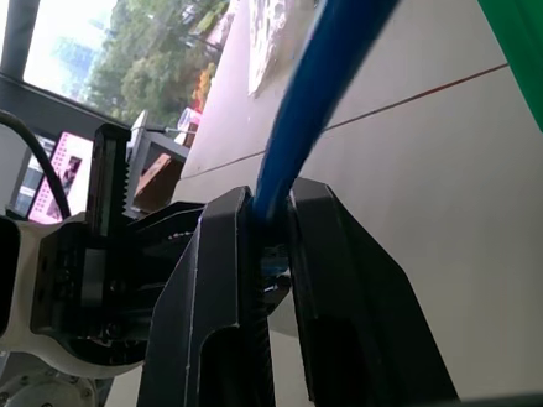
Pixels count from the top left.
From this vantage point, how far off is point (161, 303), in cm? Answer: About 7.2 centimetres.
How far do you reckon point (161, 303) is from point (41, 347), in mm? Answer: My estimate is 123 millimetres.
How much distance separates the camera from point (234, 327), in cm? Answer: Depth: 6.6 centimetres.
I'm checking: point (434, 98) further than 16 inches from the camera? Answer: nope
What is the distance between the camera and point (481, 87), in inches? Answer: Its depth is about 9.6 inches.
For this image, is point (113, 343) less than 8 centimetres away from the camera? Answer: nope
